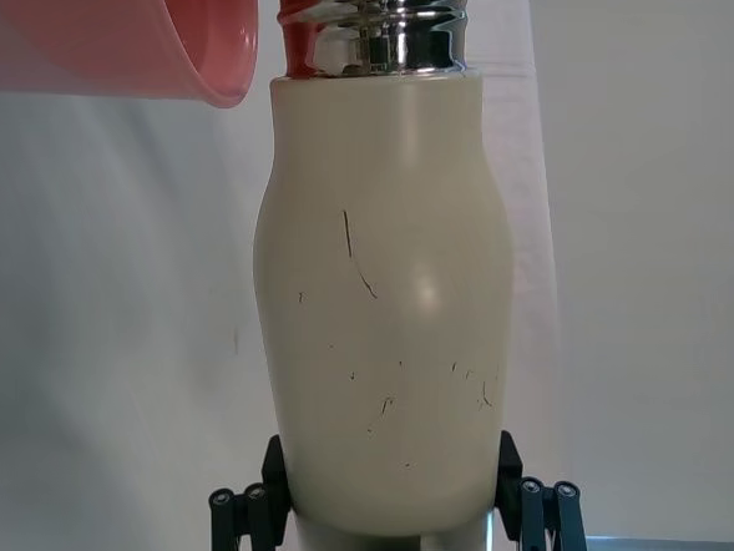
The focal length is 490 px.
Of the cup lid at (x=157, y=51) and the point at (x=115, y=454), which one is farther from the camera?
Options: the point at (x=115, y=454) | the cup lid at (x=157, y=51)
the point at (x=115, y=454)
From where the camera sits, does the point at (x=709, y=248) lie nearer than the point at (x=131, y=77)?
Options: No | Yes
No
which one is more distant the point at (x=81, y=424) or the thermos at (x=386, y=307)
Options: the point at (x=81, y=424) | the thermos at (x=386, y=307)
the point at (x=81, y=424)
Checking: how far is the point at (x=418, y=469) from my camera right now?
Options: 6.4cm | 13.1cm | 26.7cm
13.1cm
